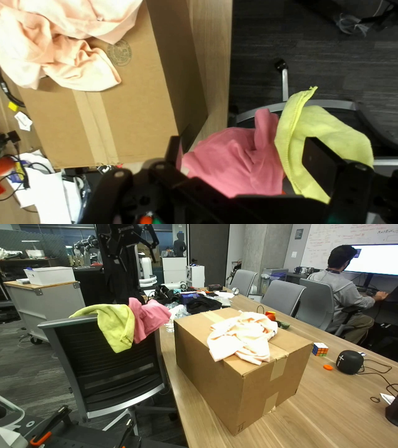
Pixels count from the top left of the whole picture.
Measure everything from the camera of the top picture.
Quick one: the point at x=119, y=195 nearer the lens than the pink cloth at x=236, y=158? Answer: Yes
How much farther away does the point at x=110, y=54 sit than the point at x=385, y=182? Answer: 32.0 cm
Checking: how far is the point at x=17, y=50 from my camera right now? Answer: 39.0 cm
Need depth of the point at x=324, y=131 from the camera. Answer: 35.8 cm
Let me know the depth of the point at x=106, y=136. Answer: 49.8 cm
